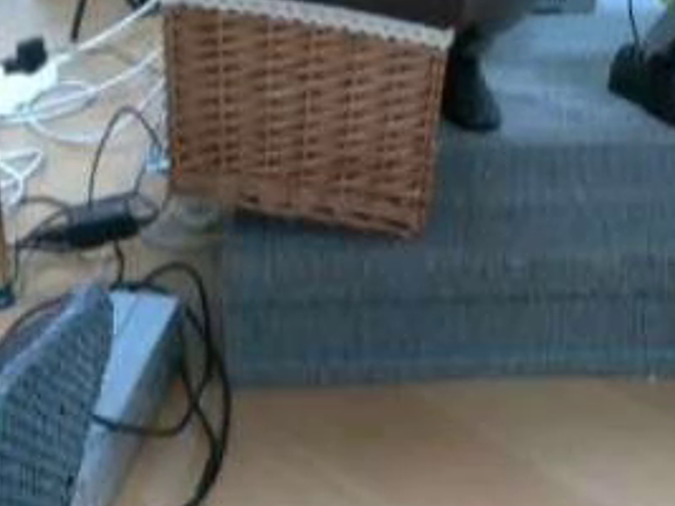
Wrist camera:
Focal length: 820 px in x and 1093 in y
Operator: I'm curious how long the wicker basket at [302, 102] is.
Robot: The longest measurement of the wicker basket at [302, 102] is around 281 millimetres.
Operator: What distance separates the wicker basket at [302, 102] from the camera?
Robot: Along the camera's viewing axis, the wicker basket at [302, 102] is 865 millimetres out.
